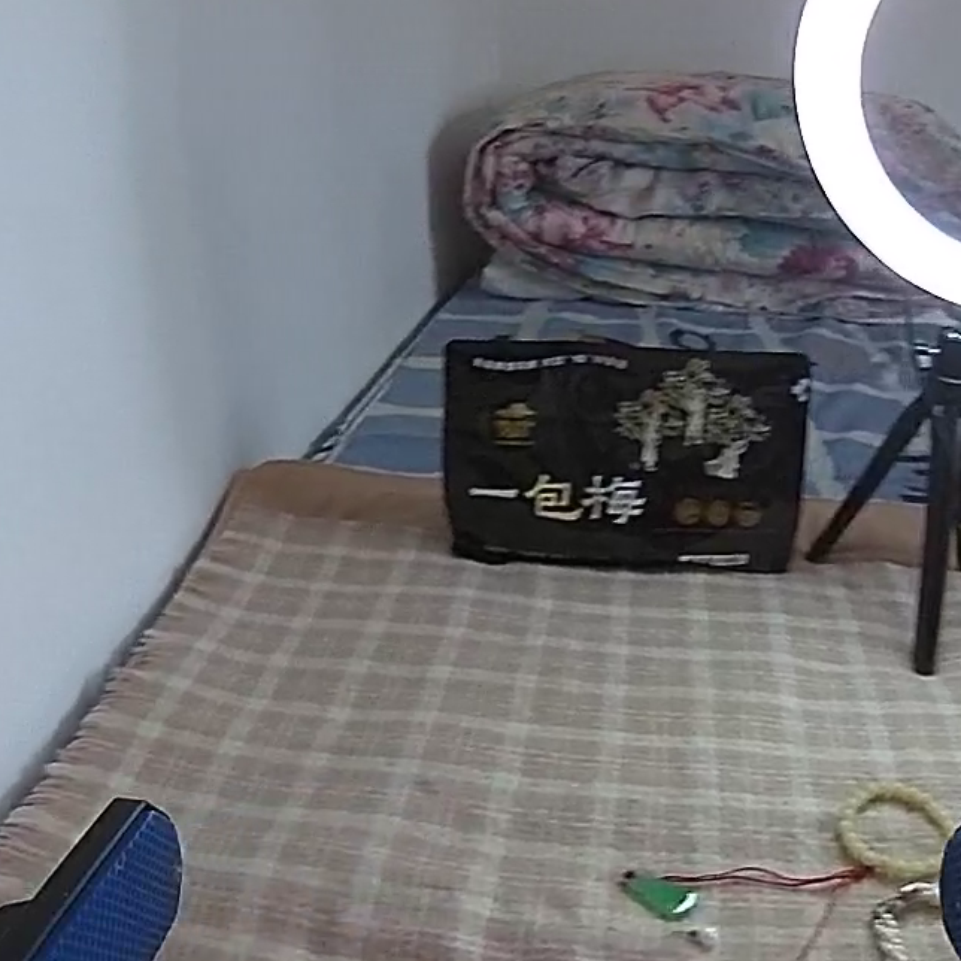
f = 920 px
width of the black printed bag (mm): 144
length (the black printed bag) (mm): 233
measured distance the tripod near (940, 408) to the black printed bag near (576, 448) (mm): 231
